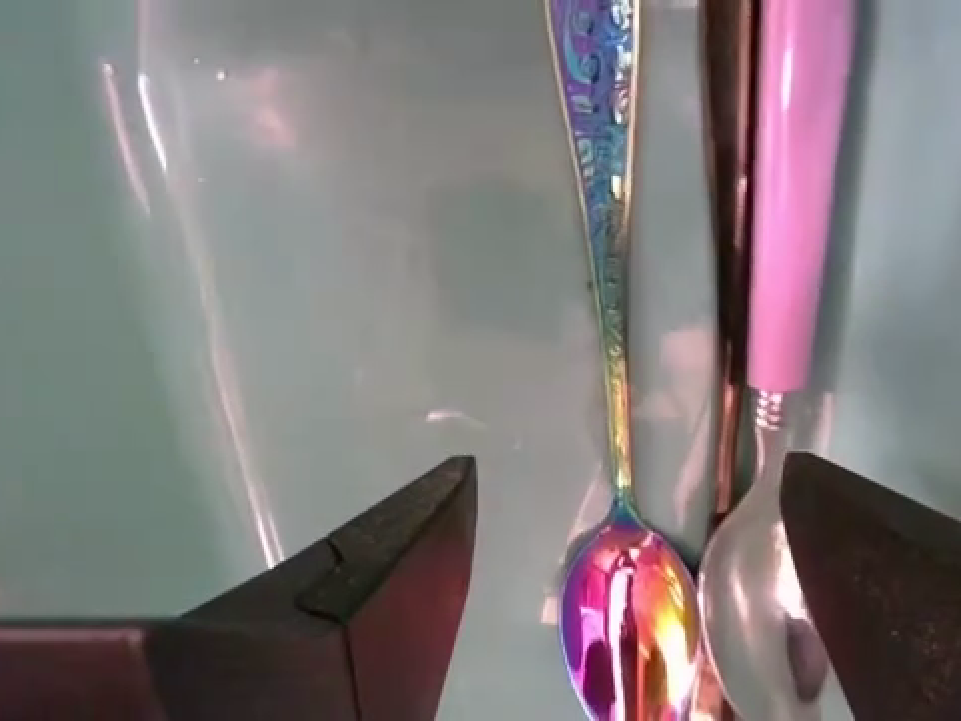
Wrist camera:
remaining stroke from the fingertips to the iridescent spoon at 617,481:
1.5 inches
